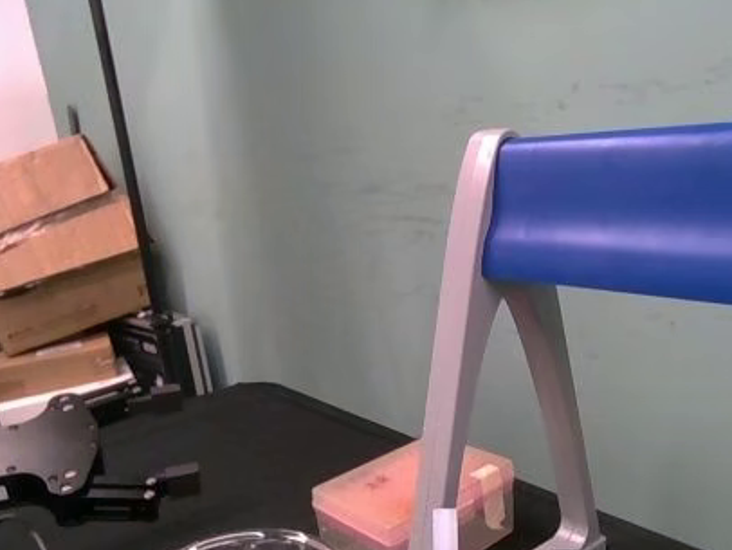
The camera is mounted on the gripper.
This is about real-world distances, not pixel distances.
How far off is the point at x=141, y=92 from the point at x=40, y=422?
Roughly 1.49 meters.
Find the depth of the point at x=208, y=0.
1.40 meters or so.
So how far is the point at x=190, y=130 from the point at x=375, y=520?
Somewhere around 1.31 meters.
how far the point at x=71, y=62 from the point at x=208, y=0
About 0.97 meters.
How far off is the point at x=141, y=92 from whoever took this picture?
Roughly 1.77 meters.
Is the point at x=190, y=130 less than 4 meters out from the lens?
yes
